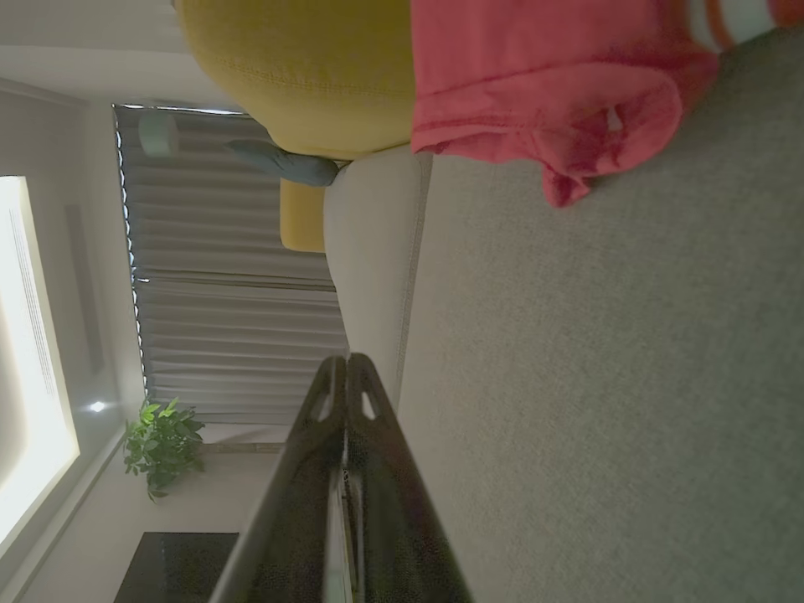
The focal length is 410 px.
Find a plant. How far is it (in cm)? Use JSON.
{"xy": [161, 444], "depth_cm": 346.5}
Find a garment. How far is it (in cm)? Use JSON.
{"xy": [542, 93], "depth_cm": 12.9}
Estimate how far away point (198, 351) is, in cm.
415.5
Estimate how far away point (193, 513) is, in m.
3.281
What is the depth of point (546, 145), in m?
0.147
